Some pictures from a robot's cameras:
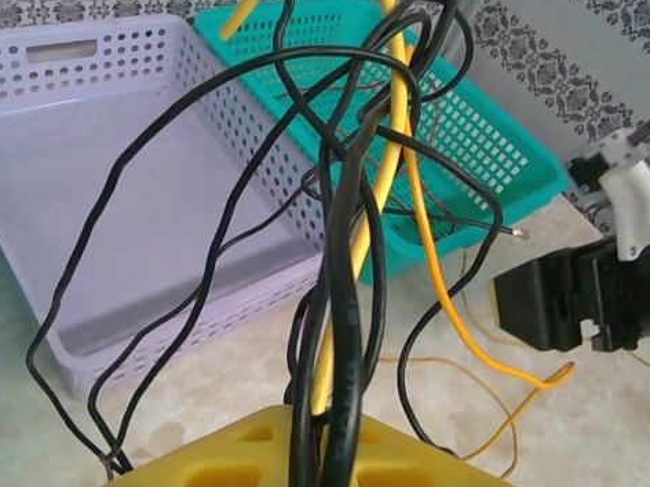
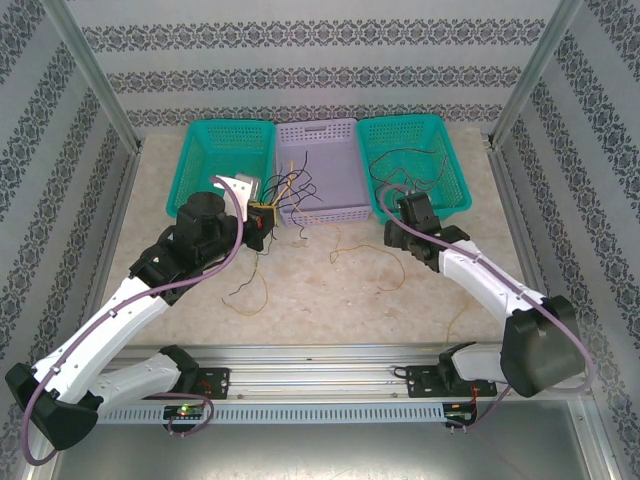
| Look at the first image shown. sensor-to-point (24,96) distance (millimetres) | 513 |
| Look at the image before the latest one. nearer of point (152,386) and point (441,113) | point (152,386) |
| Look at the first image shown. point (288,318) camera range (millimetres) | 472 |
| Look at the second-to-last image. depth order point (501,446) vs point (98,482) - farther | point (501,446) |
